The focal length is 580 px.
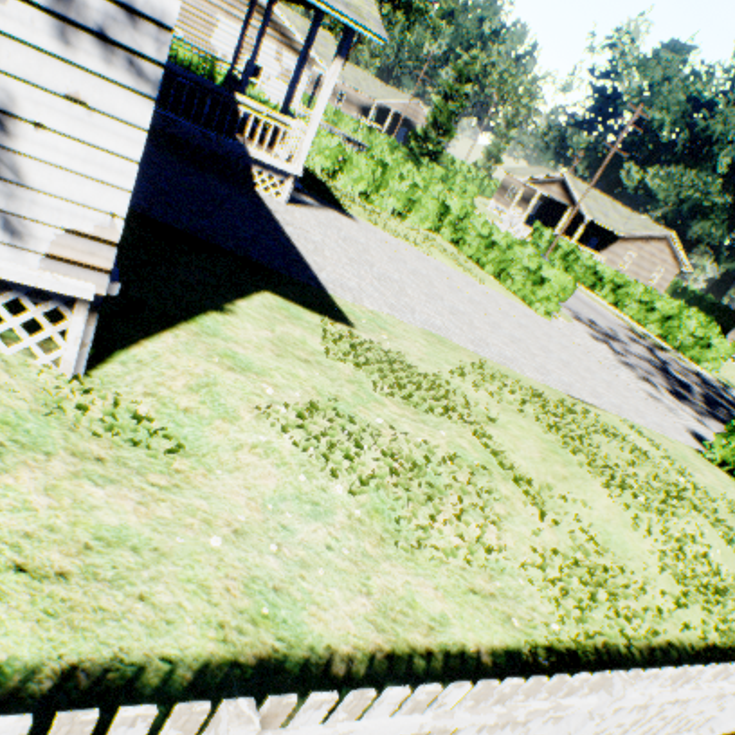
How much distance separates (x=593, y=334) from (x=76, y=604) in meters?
29.4

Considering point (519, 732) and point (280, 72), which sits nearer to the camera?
point (519, 732)

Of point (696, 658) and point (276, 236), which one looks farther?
point (276, 236)

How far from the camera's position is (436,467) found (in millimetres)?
6610

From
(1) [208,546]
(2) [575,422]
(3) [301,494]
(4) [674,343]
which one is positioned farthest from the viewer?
(4) [674,343]

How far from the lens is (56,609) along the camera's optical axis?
3.27m

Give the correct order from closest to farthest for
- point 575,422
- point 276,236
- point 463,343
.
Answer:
point 575,422 → point 276,236 → point 463,343

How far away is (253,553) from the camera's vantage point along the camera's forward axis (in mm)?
4516

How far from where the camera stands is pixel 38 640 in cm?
306

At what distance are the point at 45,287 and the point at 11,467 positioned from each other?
5.05ft

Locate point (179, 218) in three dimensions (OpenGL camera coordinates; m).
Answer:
(-3.06, 2.36, -9.58)

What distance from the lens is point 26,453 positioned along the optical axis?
13.7 ft

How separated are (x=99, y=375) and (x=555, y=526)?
18.5 ft

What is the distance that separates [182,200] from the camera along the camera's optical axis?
10.6 m

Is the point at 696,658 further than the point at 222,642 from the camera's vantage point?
Yes

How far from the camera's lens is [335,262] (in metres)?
13.2

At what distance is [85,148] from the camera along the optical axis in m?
4.45

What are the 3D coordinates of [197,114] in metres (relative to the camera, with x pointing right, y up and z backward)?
(-4.59, 6.68, -16.15)

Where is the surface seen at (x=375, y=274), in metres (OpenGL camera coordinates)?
(0.18, 2.18, -14.38)

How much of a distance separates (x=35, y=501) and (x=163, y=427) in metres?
1.55

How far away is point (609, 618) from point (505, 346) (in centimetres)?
997

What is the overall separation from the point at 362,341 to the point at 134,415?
4.45m

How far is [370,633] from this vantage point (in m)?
4.40
